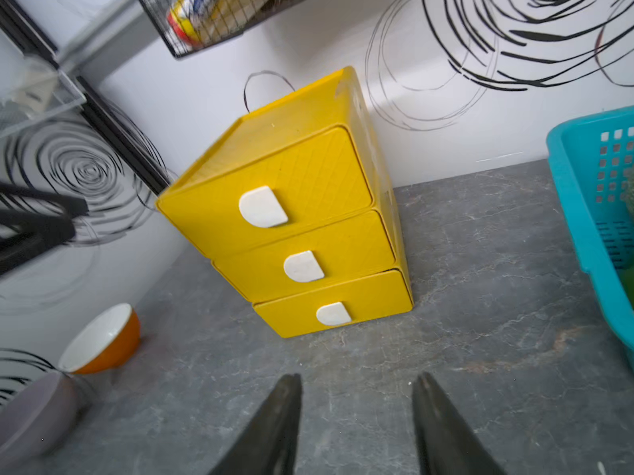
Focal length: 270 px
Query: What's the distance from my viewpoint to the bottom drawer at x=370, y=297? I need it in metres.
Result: 0.304 m
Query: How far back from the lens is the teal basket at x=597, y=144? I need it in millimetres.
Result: 290 mm
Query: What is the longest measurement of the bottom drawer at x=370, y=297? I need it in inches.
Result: 7.1 in
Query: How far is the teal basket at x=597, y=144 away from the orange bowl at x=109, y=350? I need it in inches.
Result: 28.2 in
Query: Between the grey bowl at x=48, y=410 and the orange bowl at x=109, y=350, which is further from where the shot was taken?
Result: the orange bowl
